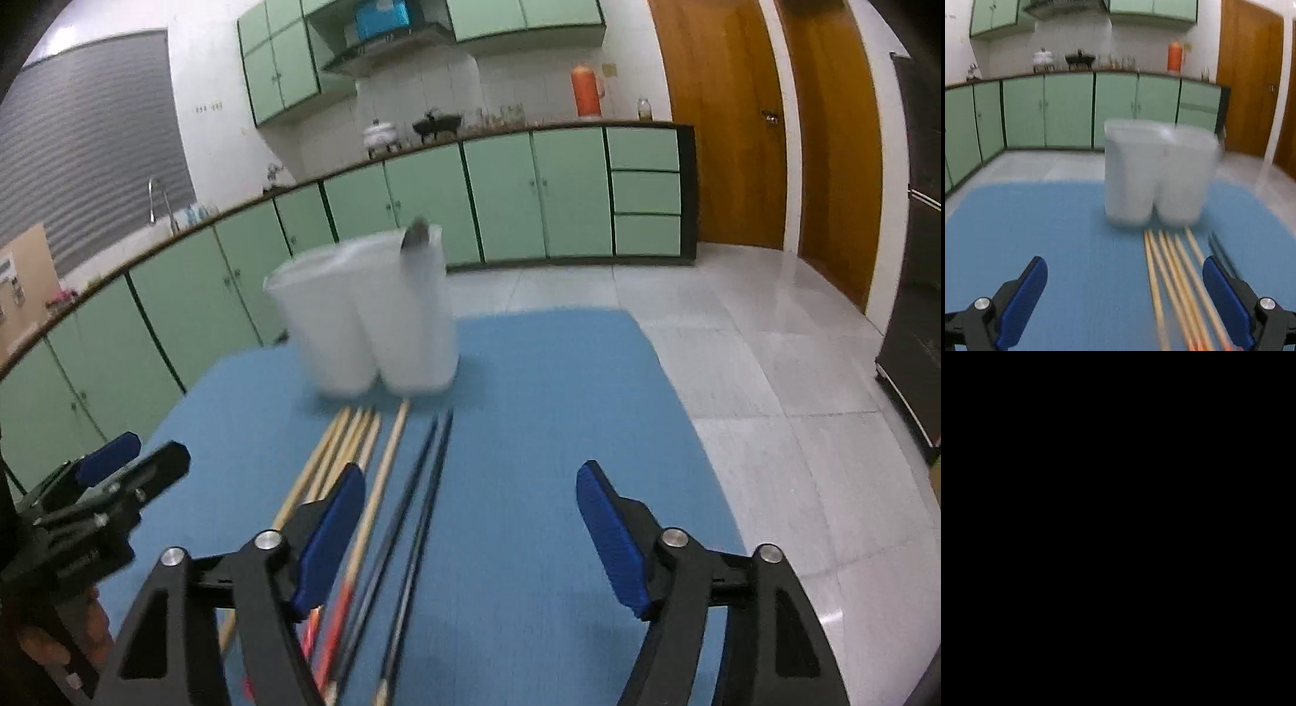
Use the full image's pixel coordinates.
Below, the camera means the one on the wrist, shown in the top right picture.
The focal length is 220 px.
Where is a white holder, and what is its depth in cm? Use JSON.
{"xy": [1156, 174], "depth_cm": 26.4}
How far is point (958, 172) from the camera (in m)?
1.28
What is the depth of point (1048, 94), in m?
1.72
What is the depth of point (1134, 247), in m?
0.26
